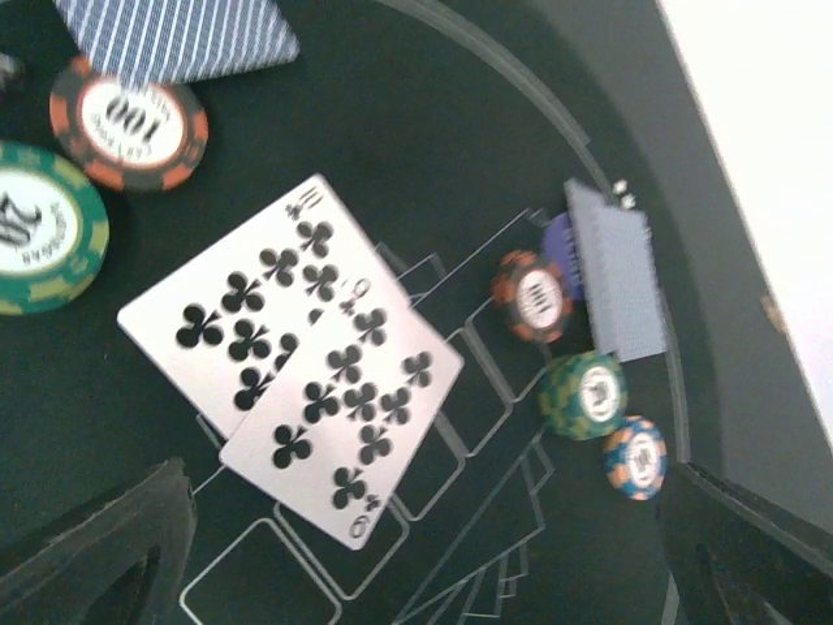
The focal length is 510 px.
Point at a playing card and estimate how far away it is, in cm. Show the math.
Position in the image: (224, 322)
Endpoints: (169, 377), (361, 231)
Size in the image = sqrt((361 - 169)^2 + (377 - 231)^2) = 241 px
Physical size ≈ 8.5 cm
Depth = focal length * physical size / size in the image = 510 * 8.5 / 241 = 18.0 cm
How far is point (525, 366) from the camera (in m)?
0.24
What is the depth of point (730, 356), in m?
0.35
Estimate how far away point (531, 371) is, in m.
0.24
